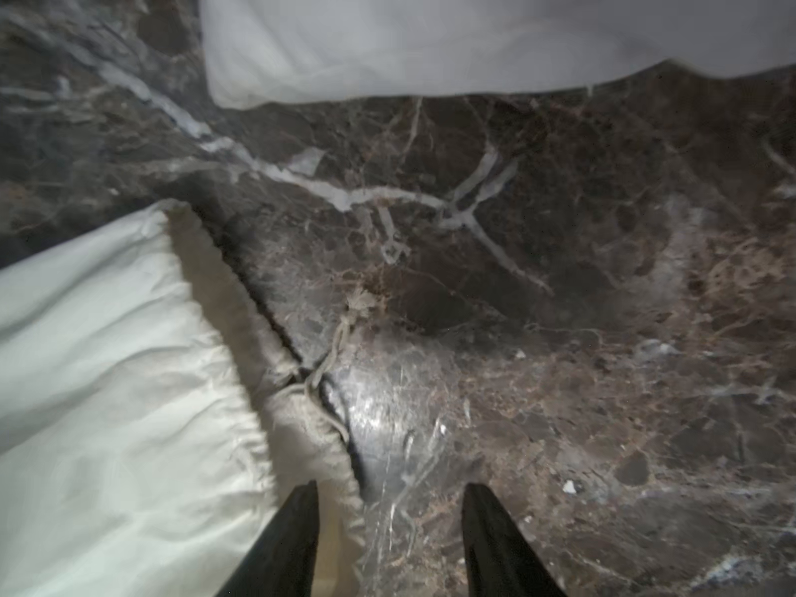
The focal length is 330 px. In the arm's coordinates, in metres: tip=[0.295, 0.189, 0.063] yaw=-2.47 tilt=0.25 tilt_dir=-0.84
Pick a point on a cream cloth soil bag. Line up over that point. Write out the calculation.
Cream cloth soil bag: at (104, 475)
Where the gripper would land: (390, 406)
Gap right in the picture ≈ -0.102 m
Gap up in the picture ≈ -0.011 m
Picture right, in the arm's axes = (cos(yaw), sin(yaw)) = (cos(-2.47), sin(-2.47)) = (-0.783, -0.622)
Picture up, in the arm's axes = (-sin(yaw), cos(yaw)) = (0.622, -0.783)
Move = gap right × picture right + gap up × picture up = -0.102 × (-0.783, -0.622) + (-0.011) × (0.622, -0.783) = (0.073, 0.072) m
Target = tip + move = (0.295, 0.189) + (0.073, 0.072) = (0.368, 0.261) m
Distance to move = √(0.073² + 0.072²) = 0.103 m
Lined up already (within 0.02 m)? 0.103 ≥ 0.02, so no
